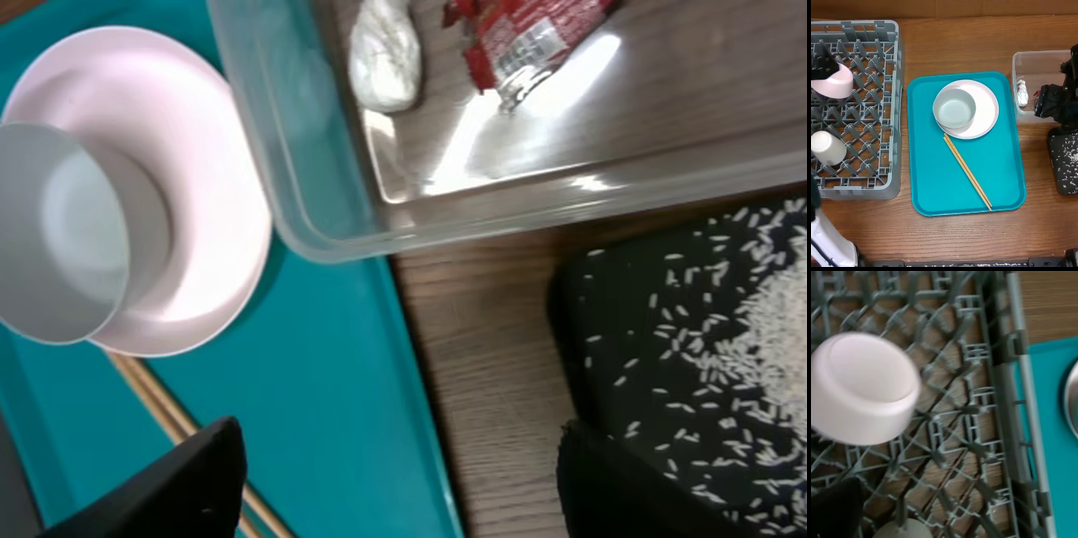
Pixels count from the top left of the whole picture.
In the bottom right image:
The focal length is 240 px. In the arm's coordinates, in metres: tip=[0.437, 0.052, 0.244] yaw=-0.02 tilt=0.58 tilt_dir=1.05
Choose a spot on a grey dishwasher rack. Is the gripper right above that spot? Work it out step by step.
Grey dishwasher rack: at (996, 367)
Spot straight below the gripper: (924, 438)
Gap right in the picture: about 0.093 m
Gap up in the picture: about 0.098 m
Picture right, in the arm's axes = (cos(yaw), sin(yaw)) = (cos(-0.02), sin(-0.02)) = (1.000, -0.020)
Picture up, in the arm's axes = (-sin(yaw), cos(yaw)) = (0.020, 1.000)
Move = gap right * picture right + gap up * picture up = 0.093 * (1.000, -0.020) + 0.098 * (0.020, 1.000) = (0.095, 0.096) m
New position = tip + move = (0.437, 0.052) + (0.095, 0.096) = (0.532, 0.148) m
Distance to move = sqrt(0.095^2 + 0.096^2) = 0.135 m
Lined up (within 0.02 m)? 0.135 >= 0.02, so no
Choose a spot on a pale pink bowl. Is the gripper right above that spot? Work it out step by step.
Pale pink bowl: at (856, 388)
Spot straight below the gripper: (924, 438)
Gap right in the picture: about -0.069 m
Gap up in the picture: about 0.054 m
Picture right, in the arm's axes = (cos(yaw), sin(yaw)) = (cos(-0.02), sin(-0.02)) = (1.000, -0.020)
Picture up, in the arm's axes = (-sin(yaw), cos(yaw)) = (0.020, 1.000)
Move = gap right * picture right + gap up * picture up = -0.069 * (1.000, -0.020) + 0.054 * (0.020, 1.000) = (-0.068, 0.055) m
New position = tip + move = (0.437, 0.052) + (-0.068, 0.055) = (0.369, 0.107) m
Distance to move = sqrt((-0.068)^2 + 0.055^2) = 0.087 m
Lined up (within 0.02 m)? 0.087 >= 0.02, so no
